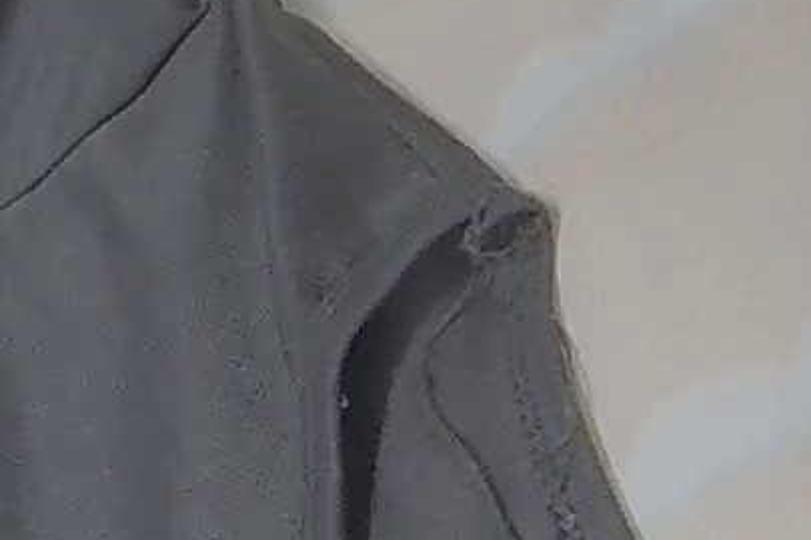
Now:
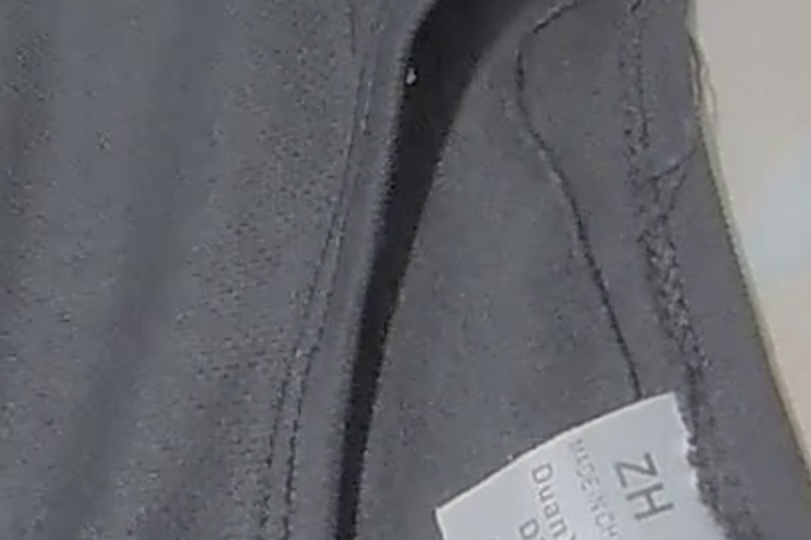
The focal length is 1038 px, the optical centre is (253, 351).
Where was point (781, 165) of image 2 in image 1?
[646, 430]
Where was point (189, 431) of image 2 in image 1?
out of view
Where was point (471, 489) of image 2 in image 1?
out of view
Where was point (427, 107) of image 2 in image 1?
[360, 416]
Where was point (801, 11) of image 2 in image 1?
[642, 293]
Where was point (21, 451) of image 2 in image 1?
out of view
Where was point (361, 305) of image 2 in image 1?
out of view
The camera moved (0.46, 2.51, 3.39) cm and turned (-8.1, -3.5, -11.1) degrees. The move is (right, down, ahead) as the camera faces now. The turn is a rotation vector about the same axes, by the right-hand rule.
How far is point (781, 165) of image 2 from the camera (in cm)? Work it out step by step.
Same point in image 1: (646, 430)
Lens distortion: too large to triangulate
Depth by eye ≈ 11.3 cm
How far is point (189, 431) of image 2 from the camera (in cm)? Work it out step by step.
Same point in image 1: out of view, so can't triangulate
Depth by eye ≈ 15.1 cm
